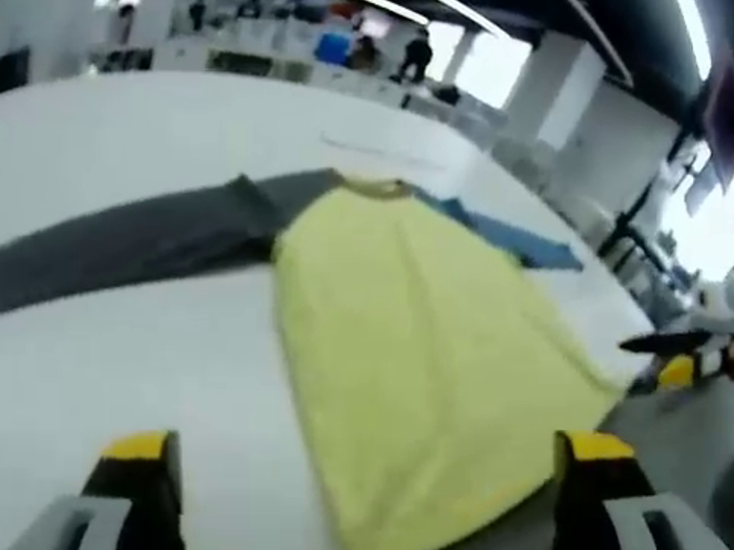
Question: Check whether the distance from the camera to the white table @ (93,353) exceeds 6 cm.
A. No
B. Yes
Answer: B

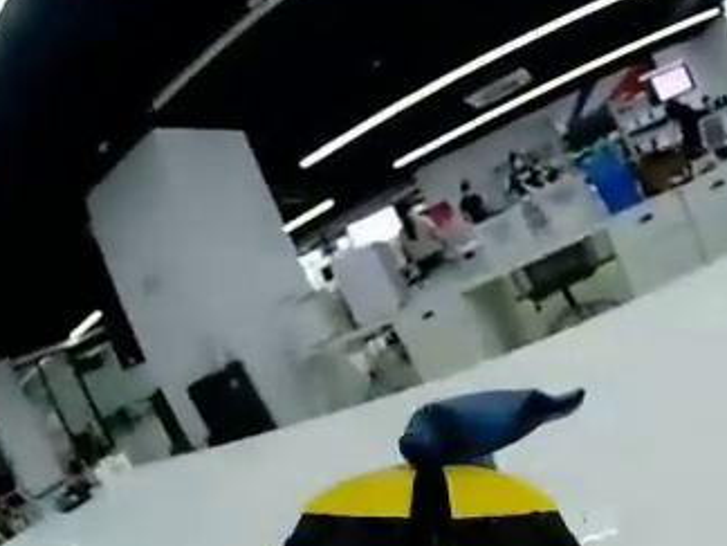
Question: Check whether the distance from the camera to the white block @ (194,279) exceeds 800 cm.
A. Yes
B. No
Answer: B

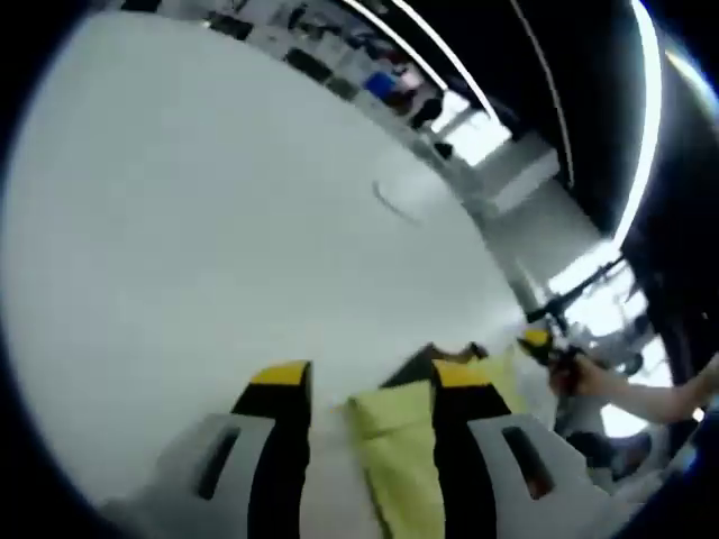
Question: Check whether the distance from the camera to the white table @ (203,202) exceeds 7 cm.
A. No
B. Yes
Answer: B

